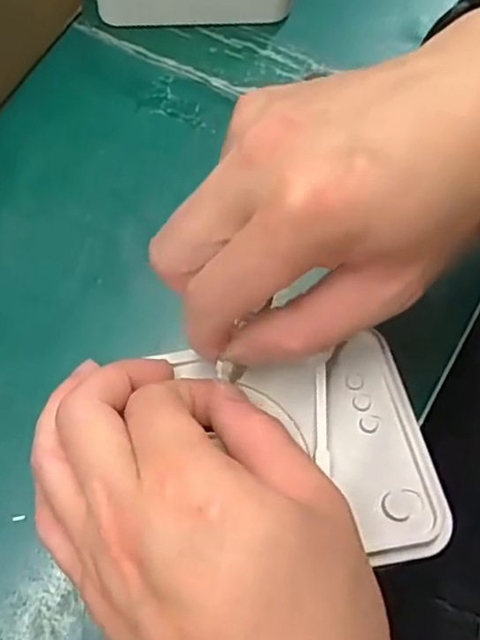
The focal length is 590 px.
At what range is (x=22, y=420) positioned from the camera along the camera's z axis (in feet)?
0.892

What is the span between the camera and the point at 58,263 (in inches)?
12.26

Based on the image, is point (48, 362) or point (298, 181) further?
point (48, 362)

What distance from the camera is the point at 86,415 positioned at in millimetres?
195

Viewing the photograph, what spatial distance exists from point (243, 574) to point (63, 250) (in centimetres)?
21.5

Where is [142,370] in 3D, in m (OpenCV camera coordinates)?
(-0.039, 0.020, 0.224)

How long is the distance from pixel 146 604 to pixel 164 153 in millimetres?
263

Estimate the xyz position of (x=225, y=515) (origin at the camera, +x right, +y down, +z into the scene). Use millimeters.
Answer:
(-5, 54, 161)

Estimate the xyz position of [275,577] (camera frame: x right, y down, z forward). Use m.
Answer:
(0.008, 0.068, 0.155)

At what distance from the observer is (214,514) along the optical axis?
0.529ft

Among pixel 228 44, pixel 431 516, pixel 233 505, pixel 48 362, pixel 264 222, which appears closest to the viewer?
pixel 233 505

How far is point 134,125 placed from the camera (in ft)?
1.197

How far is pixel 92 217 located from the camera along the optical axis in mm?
327

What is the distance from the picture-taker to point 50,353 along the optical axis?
0.290 meters

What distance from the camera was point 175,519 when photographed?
6.33 inches

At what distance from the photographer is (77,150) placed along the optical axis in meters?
0.349

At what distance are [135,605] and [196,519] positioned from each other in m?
0.033

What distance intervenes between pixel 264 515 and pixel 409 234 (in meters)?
0.095

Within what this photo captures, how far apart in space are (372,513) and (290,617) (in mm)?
82

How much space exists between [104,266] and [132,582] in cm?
18.8

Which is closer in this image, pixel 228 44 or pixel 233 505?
pixel 233 505

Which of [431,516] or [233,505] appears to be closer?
[233,505]

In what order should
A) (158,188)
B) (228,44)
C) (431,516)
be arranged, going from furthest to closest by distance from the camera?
(228,44), (158,188), (431,516)
